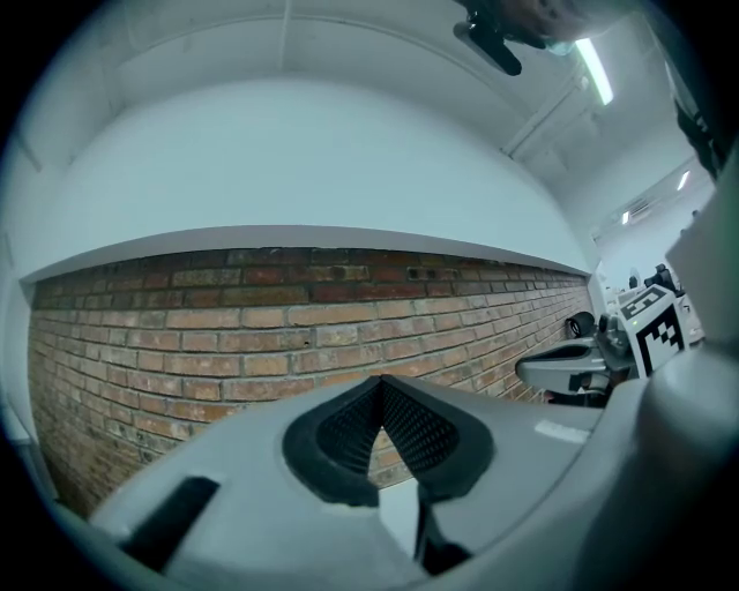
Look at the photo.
Please report the distance between the lens and the brick wall at pixel column 232, row 336. -> The camera is 35.5 cm from the brick wall at pixel column 232, row 336.
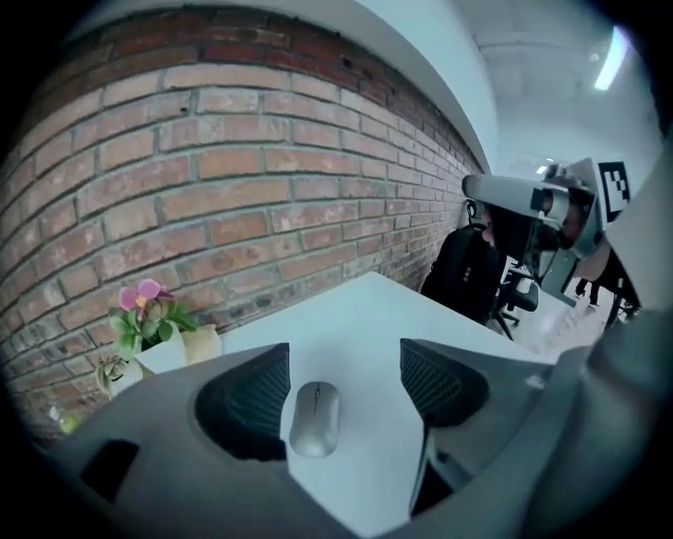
Please report the distance between the lens and the spot at column 413, row 394. -> The camera is 6.7 cm from the spot at column 413, row 394.
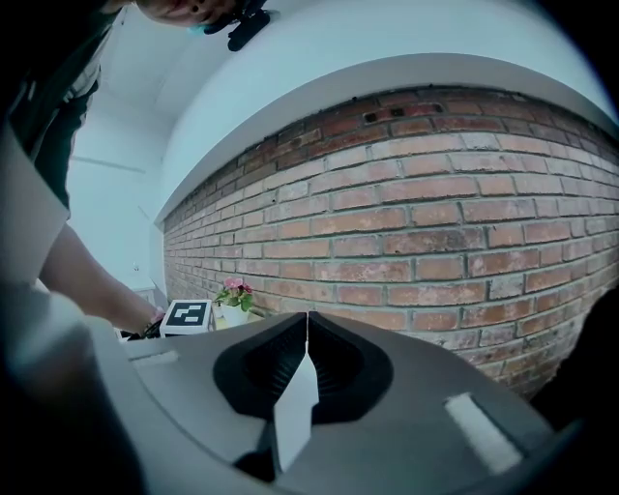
Please report the distance between the lens and the spot at column 250, row 276. -> The camera is 51.5 cm from the spot at column 250, row 276.
